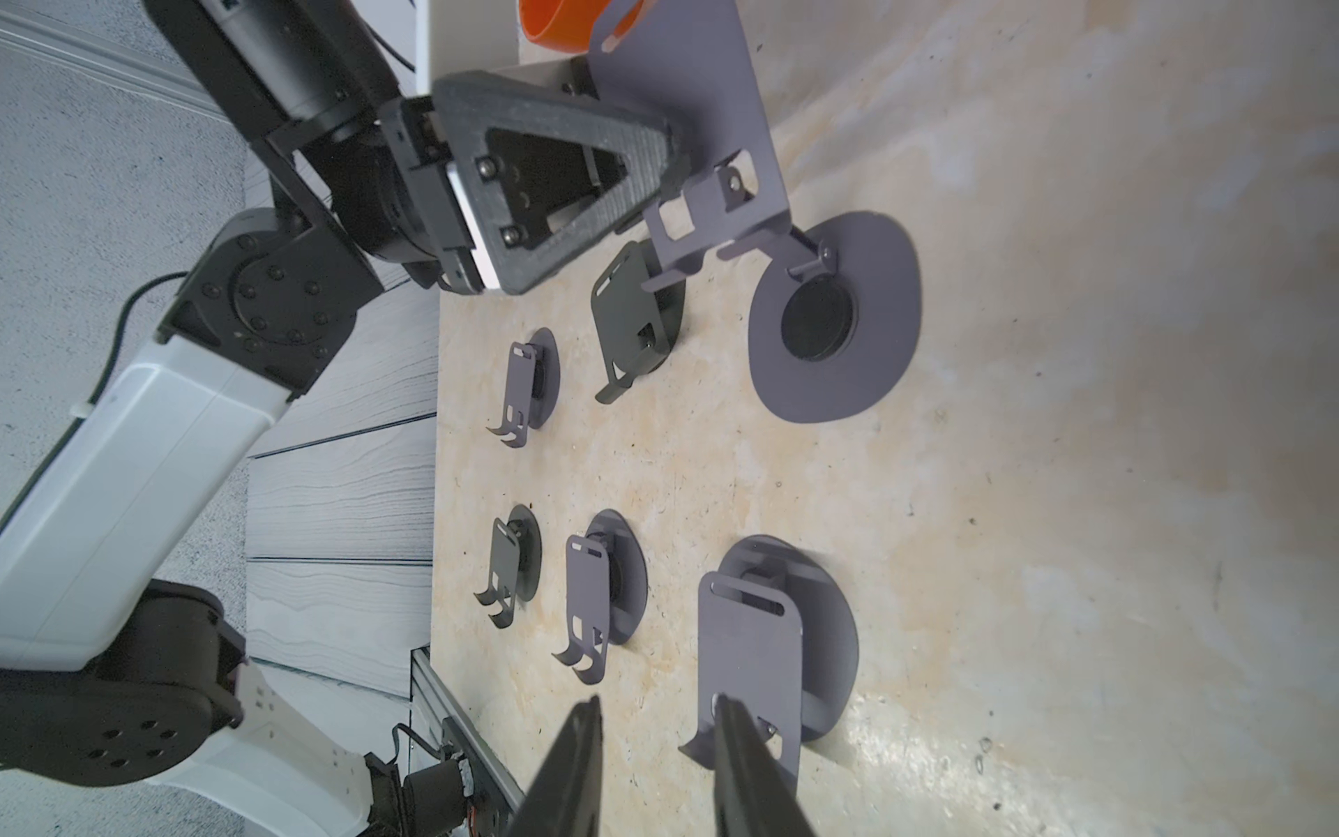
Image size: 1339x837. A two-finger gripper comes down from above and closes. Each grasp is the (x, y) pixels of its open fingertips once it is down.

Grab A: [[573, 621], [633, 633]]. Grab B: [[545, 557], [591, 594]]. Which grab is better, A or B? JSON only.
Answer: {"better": "A", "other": "finger_hits_object"}

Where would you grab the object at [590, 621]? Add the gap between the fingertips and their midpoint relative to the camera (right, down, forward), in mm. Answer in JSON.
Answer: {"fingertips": [[584, 525], [637, 619]], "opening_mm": 83, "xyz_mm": [-36, 80, 325]}

